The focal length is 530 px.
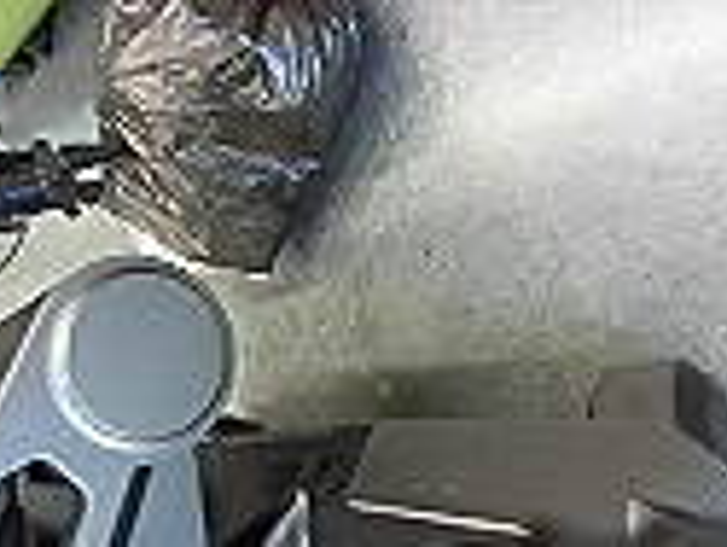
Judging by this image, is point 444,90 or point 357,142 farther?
point 357,142

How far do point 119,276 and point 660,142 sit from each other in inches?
16.01

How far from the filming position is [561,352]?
0.469 meters

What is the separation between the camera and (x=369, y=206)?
60.8cm

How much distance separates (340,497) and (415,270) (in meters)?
0.302

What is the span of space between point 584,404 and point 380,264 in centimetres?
26.2

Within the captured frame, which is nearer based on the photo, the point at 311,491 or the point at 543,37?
the point at 311,491

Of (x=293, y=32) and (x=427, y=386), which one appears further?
(x=427, y=386)

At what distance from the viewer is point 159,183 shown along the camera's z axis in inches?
21.80

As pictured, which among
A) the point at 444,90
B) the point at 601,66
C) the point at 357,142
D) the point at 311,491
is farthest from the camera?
the point at 357,142

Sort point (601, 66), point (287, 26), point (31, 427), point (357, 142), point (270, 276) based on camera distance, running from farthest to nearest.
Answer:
point (270, 276) > point (357, 142) > point (287, 26) > point (601, 66) > point (31, 427)

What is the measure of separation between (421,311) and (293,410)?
260 mm

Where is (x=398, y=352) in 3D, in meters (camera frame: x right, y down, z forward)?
(0.040, 0.089, 0.594)

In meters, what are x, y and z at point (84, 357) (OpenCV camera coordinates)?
(-0.153, 0.046, 0.297)

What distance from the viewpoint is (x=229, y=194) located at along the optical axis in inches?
22.20

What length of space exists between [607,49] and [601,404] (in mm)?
296

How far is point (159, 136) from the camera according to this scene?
0.530 metres

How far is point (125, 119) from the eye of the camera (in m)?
0.539

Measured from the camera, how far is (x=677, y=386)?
320mm

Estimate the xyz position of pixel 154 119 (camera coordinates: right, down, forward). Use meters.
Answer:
(-0.203, -0.151, 0.524)

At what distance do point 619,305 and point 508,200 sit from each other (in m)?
0.139

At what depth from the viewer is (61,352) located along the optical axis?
0.294 metres

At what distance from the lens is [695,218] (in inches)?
15.46
